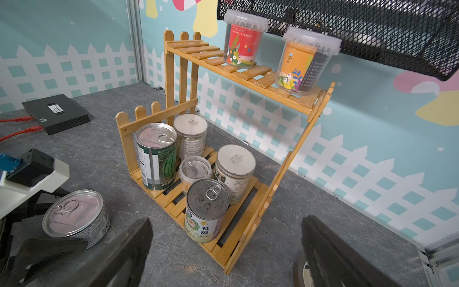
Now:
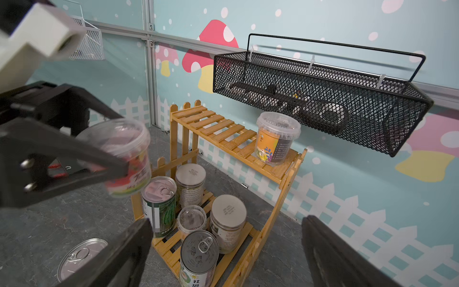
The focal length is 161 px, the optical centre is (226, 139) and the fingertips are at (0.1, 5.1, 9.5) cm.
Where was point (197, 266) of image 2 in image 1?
[207, 213]
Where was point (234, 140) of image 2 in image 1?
[248, 71]
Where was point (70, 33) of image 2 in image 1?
out of view
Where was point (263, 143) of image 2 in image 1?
[291, 64]
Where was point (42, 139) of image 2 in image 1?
out of view
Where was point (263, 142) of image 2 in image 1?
[291, 63]
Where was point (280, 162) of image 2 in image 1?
[308, 92]
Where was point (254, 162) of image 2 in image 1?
[277, 91]
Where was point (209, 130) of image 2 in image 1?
[215, 61]
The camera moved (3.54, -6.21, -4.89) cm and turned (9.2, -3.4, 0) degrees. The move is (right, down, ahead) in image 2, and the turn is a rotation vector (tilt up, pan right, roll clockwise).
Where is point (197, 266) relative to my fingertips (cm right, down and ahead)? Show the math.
Same point in image 1: (207, 213)
Lens distortion: small, but non-square pixels can throw off triangulation
Depth by eye ~ 29.2 cm
Right of the camera ~ -5.1 cm
Down from the camera ~ 21.6 cm
Offset = (right, down, depth) - fingertips = (-5.1, 21.6, 29.2) - (0.1, 5.1, 9.5) = (-5.2, 16.5, 19.7) cm
Would the fingertips close on that exact spot? no
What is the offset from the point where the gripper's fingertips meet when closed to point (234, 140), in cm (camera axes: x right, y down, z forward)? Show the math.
Same point in image 1: (248, 71)
Lens distortion: small, but non-square pixels can throw off triangulation
Depth by eye ~ 32.6 cm
Right of the camera = (x - centre x) * depth / focal length = (234 - 226) * 32.6 / 161 = 1.6 cm
Down from the camera = (y - centre y) * depth / focal length = (140 - 139) * 32.6 / 161 = 0.2 cm
Offset = (right, down, depth) - fingertips = (1.6, 0.2, 32.6) - (0.1, 5.1, 9.5) = (1.5, -4.9, 23.1) cm
Would the fingertips close on that exact spot? no
